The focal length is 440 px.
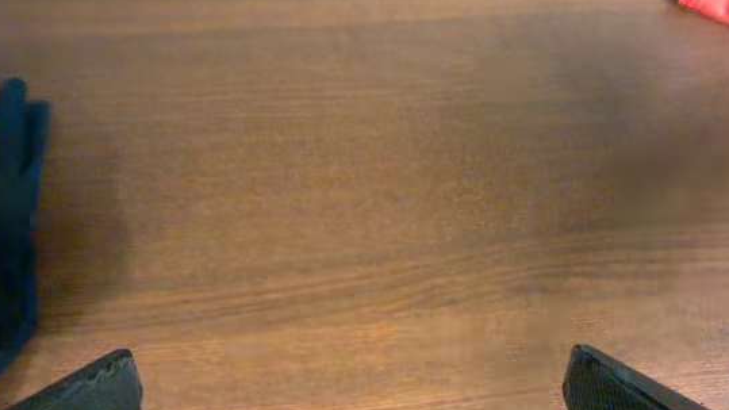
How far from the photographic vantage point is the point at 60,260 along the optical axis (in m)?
0.302

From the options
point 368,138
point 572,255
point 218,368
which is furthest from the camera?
point 368,138

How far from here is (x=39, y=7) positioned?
0.409m

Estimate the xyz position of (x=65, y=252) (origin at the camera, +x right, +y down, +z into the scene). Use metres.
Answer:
(-0.212, 0.034, 0.305)

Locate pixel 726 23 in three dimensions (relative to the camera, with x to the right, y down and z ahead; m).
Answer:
(0.368, -0.184, 0.453)

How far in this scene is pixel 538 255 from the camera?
0.327m

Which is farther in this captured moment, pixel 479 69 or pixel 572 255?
pixel 479 69

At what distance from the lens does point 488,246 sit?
1.074 feet

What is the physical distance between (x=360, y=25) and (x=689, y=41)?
0.326 meters

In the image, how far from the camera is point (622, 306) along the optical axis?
31.2 centimetres

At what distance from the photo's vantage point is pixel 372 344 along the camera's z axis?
290 millimetres

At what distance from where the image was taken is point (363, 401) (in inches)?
10.78

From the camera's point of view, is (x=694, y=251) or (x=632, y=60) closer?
(x=694, y=251)

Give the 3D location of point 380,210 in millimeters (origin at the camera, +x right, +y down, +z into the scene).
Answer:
(12, 4, 335)

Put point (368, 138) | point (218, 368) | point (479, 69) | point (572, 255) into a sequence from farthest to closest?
point (479, 69) > point (368, 138) > point (572, 255) > point (218, 368)

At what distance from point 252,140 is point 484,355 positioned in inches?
9.41

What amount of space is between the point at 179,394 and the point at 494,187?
0.269 meters

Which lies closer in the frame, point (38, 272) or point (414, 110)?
point (38, 272)

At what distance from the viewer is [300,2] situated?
432mm

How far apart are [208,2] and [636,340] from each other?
18.17 inches

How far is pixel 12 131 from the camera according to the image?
313 mm

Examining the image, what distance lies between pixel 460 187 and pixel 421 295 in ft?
0.311

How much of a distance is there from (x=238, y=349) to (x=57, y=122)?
0.803ft
